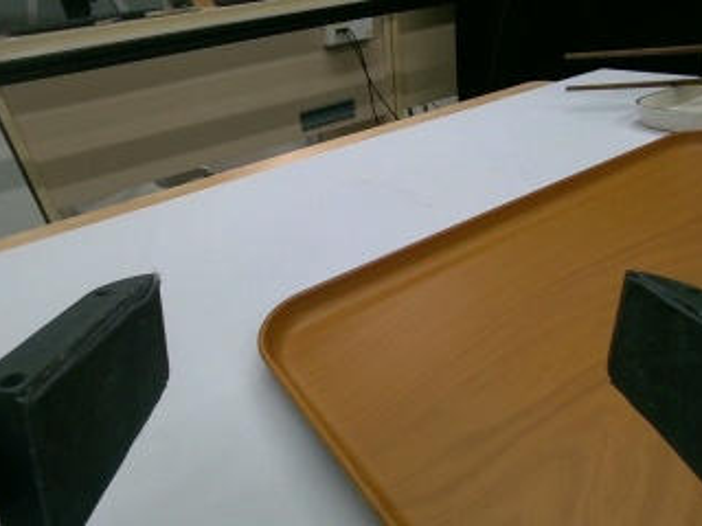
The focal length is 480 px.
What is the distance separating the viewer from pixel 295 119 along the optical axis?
1501mm

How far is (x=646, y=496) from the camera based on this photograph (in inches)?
5.49

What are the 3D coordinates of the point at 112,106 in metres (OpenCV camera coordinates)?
(-0.624, -0.411, 1.216)

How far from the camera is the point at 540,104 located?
0.53m

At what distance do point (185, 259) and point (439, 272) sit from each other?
0.532 ft

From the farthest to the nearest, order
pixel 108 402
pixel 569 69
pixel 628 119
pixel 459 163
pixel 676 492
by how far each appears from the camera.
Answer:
pixel 569 69
pixel 628 119
pixel 459 163
pixel 676 492
pixel 108 402

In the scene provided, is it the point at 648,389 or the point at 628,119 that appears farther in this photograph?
the point at 628,119

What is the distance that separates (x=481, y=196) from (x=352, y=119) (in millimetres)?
1344

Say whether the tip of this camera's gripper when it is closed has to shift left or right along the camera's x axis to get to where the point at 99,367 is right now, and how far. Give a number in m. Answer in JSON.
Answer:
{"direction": "left", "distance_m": 0.044}

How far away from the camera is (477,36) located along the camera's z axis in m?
1.39

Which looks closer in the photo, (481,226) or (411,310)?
(411,310)

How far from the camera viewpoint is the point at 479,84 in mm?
1469

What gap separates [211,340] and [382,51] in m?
1.52

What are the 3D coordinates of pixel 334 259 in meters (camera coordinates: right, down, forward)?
(-0.010, -0.002, 0.283)

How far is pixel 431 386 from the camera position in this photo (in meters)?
0.19

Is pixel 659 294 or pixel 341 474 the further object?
pixel 341 474

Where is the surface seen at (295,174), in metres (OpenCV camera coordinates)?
(-0.050, -0.079, 0.420)

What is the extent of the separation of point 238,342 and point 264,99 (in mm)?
1328

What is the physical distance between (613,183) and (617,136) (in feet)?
0.38

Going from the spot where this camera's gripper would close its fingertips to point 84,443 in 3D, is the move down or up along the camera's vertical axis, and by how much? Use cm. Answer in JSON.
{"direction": "down", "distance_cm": 1.9}

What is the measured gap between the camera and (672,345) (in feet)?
0.26

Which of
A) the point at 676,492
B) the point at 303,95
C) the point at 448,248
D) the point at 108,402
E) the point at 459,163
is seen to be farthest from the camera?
the point at 303,95

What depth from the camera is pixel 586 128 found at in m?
0.44

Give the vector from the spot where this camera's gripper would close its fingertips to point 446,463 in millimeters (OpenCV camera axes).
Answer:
(24, 59, 43)

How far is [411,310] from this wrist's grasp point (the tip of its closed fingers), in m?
0.12

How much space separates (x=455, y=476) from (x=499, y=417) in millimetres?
30

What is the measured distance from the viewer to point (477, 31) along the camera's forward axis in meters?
1.38
